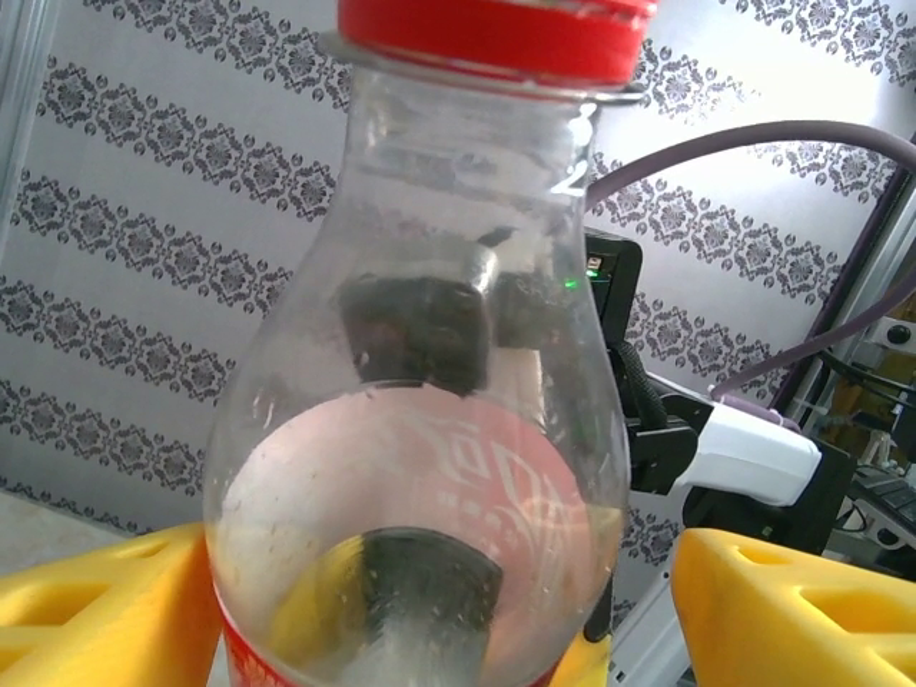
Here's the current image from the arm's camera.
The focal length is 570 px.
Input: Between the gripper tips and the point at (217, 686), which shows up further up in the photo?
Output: The gripper tips
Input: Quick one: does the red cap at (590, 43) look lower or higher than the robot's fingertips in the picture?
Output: Higher
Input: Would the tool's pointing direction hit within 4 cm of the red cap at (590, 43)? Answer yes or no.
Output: No
